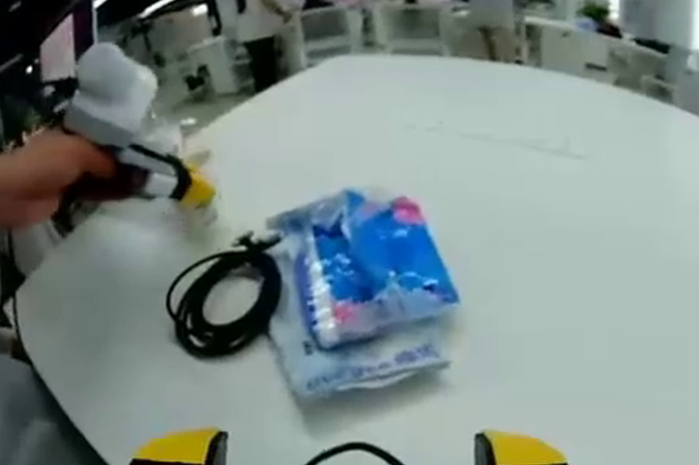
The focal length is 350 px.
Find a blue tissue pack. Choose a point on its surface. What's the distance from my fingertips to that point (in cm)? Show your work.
Where the fingertips would meet: pixel (370, 410), depth: about 12.8 cm
Blue tissue pack: pixel (371, 275), depth: about 24.9 cm
Forward = object depth - fingertip depth = 24.9 - 12.8 = 12.1 cm
Right of the fingertips: about 1.0 cm
Down from the fingertips: about -4.9 cm
Straight-line distance = sqrt(forward^2 + right^2 + down^2) = sqrt(12.1^2 + 1.0^2 + (-4.9)^2) = 13.1 cm
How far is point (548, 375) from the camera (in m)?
0.209
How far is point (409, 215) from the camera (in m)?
0.308
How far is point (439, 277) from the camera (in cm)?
26.0
